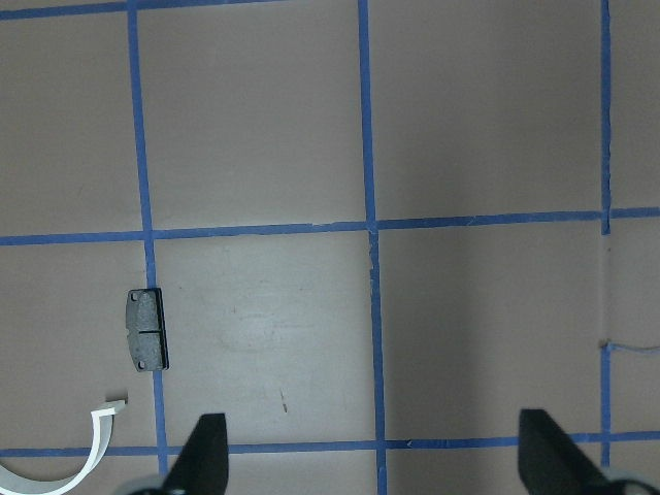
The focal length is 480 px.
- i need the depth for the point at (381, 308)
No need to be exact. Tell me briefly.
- 511 millimetres or so.
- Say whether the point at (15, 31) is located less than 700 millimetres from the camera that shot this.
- Yes
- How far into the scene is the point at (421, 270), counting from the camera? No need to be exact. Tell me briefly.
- 507 millimetres.
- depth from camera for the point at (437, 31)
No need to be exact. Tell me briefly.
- It's 489 millimetres away.
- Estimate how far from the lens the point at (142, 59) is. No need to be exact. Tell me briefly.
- Somewhere near 500 millimetres.
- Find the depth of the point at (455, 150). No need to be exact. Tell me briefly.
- 497 millimetres or so.
